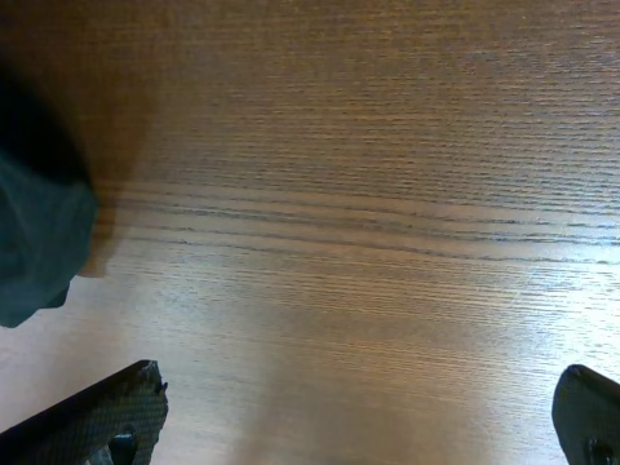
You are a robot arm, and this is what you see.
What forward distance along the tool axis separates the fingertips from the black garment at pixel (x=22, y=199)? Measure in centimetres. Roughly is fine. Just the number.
12
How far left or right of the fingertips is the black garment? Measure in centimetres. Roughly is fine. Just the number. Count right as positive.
-17
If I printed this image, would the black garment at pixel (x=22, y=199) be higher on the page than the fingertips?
yes
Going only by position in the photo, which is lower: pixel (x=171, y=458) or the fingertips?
pixel (x=171, y=458)
